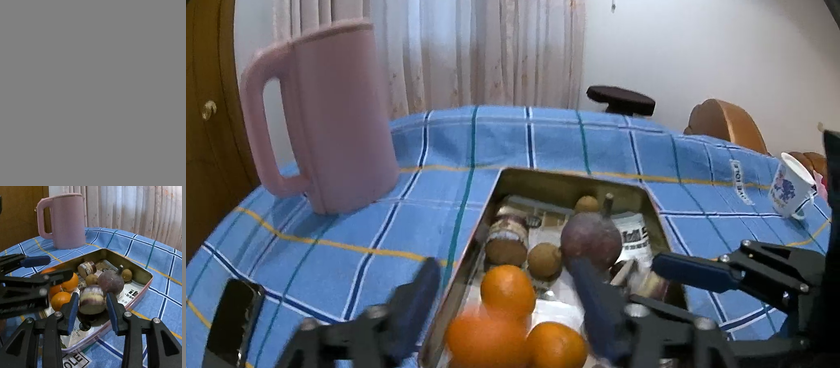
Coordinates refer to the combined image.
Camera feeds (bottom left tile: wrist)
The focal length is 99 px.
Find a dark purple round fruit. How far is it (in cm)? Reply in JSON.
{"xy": [111, 282], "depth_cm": 15.9}
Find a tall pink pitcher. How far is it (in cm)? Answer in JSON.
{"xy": [65, 221], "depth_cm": 31.5}
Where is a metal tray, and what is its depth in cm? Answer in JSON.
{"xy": [137, 266], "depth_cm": 19.3}
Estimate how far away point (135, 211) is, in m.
0.956
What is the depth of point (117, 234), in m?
0.347
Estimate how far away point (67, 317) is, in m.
0.075
